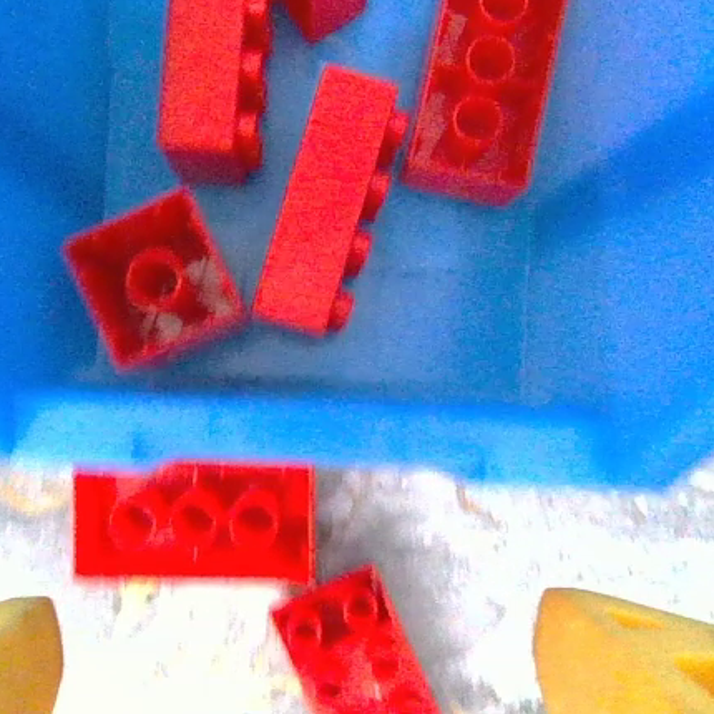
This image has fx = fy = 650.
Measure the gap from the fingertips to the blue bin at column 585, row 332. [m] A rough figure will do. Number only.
0.10

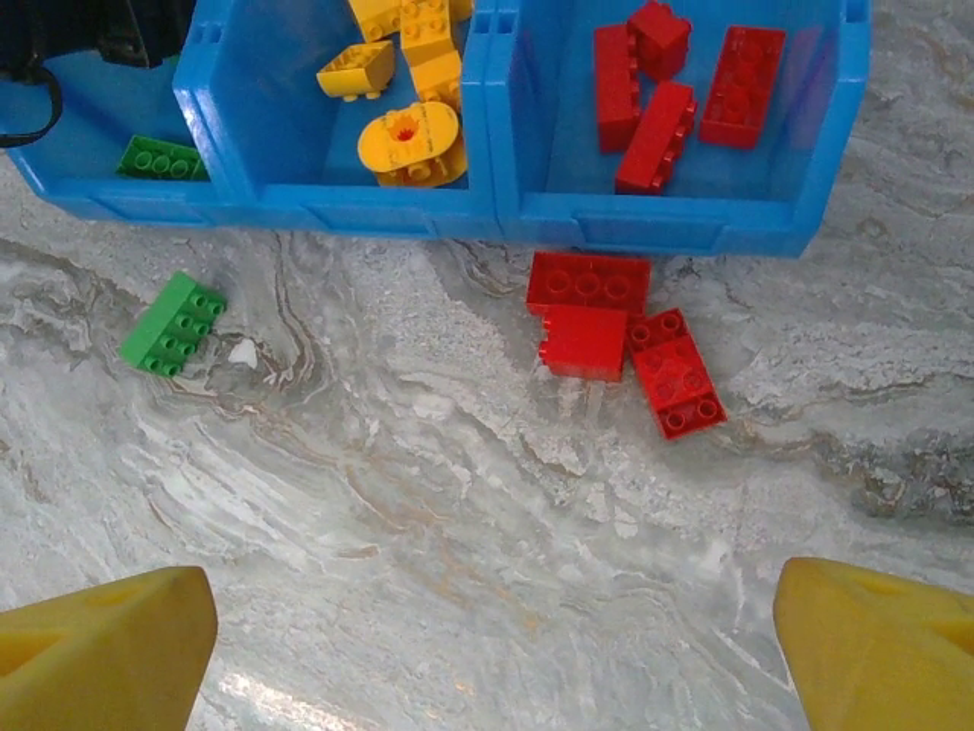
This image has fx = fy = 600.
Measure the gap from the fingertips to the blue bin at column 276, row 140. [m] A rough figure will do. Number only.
0.33

